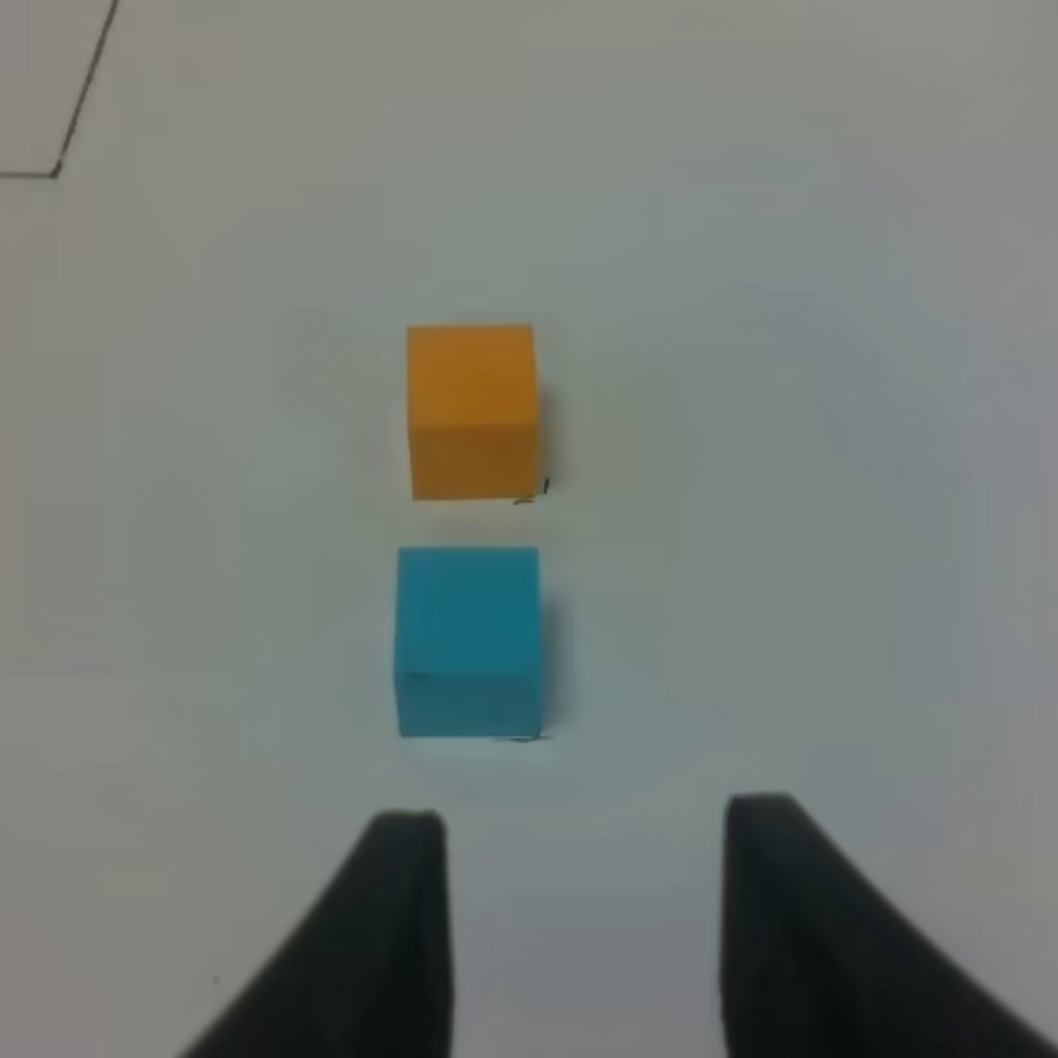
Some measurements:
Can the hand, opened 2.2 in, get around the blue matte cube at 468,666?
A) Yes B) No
A
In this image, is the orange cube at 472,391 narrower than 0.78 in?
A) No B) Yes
A
